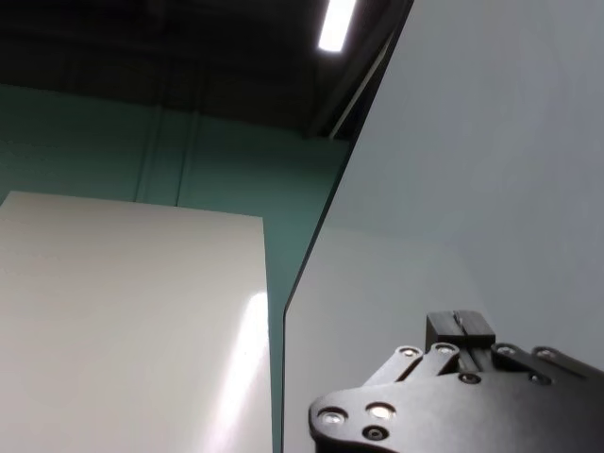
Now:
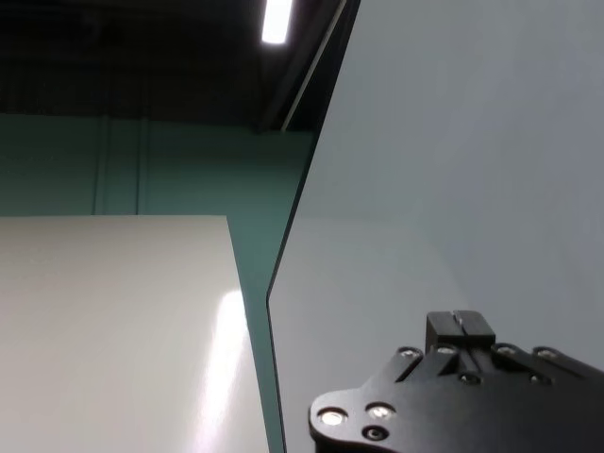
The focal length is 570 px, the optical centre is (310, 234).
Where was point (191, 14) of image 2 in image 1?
[253, 13]
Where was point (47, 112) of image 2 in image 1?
[103, 96]
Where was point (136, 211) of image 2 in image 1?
[176, 203]
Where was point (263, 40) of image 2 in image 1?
[320, 45]
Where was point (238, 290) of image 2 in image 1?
[264, 294]
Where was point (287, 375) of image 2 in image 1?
[293, 394]
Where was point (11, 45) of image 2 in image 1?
[77, 27]
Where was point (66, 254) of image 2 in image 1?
[102, 237]
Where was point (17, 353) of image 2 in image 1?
[42, 330]
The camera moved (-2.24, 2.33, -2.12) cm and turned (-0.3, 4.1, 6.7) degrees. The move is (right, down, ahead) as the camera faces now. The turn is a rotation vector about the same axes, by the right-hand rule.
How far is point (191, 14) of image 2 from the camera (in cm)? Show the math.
In image 1: (253, 13)
Lens distortion: small
Corrected for the turn = (253, 13) rotated by (0.3, -4.1, -6.7) degrees = (185, 18)
Parallax in x = 185 - 191 = -6 px, too small to triangulate
Depth by eye ≈ 243.0 cm
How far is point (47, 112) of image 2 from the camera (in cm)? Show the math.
In image 1: (103, 96)
Lens distortion: small
Corrected for the turn = (103, 96) rotated by (0.3, -4.1, -6.7) degrees = (40, 117)
Parallax in x = 40 - 47 = -7 px, too small to triangulate
Depth by eye ≈ 227.1 cm
